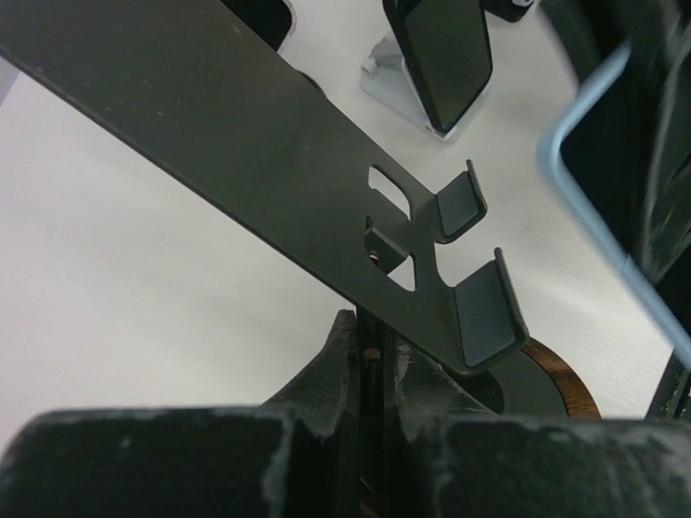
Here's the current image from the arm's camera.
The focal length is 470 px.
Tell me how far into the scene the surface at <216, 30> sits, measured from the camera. Estimated at 3.7 inches.
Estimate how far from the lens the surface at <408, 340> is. It's 3.3 inches away.
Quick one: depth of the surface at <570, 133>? Maybe 6.6 inches.
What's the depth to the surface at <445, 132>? It's 15.6 inches away.
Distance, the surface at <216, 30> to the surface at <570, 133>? ~5.2 inches
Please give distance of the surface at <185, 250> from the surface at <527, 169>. Estimated: 12.7 inches.
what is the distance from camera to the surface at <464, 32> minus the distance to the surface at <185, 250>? Depth difference is -4.6 inches.
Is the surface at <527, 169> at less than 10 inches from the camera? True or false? false
